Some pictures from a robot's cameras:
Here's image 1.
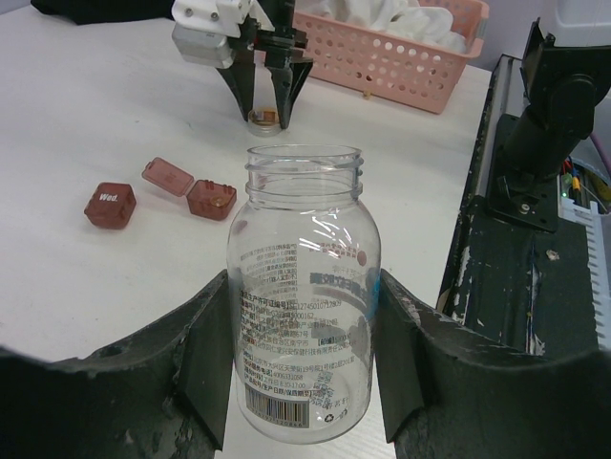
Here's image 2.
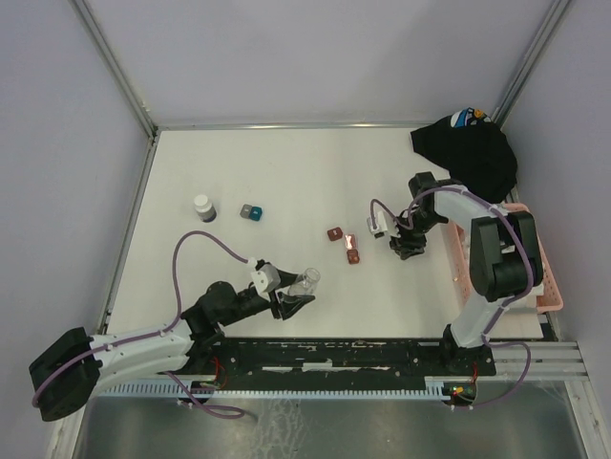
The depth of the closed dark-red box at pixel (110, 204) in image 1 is 30.6 cm.
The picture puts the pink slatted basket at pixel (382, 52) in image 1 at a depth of 45.3 cm.
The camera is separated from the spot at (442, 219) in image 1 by 36.6 cm.
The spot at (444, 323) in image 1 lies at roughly 9.1 cm from the camera.
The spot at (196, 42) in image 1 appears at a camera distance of 26.6 cm.
